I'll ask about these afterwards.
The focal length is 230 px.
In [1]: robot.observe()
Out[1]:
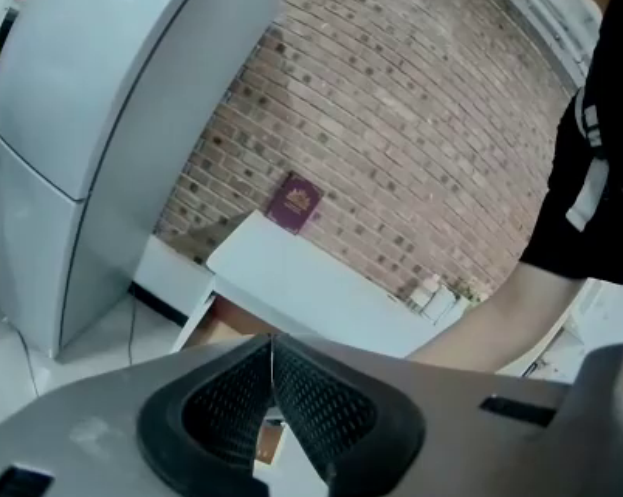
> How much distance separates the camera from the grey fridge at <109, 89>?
roughly 0.263 m
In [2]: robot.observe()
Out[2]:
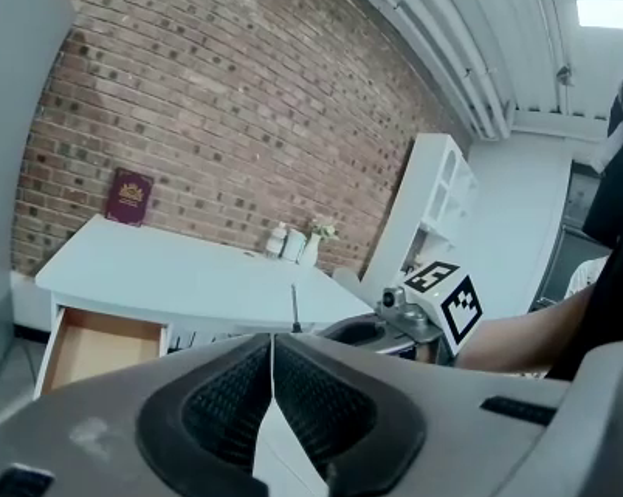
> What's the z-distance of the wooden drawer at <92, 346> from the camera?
roughly 0.462 m
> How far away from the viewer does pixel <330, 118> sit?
roughly 1.226 m
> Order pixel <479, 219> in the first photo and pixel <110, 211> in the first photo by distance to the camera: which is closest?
pixel <110, 211> in the first photo
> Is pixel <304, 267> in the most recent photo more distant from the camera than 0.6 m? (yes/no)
yes
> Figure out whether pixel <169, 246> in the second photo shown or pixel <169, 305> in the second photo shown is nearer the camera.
pixel <169, 305> in the second photo shown
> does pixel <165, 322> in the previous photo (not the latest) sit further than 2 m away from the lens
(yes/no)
no
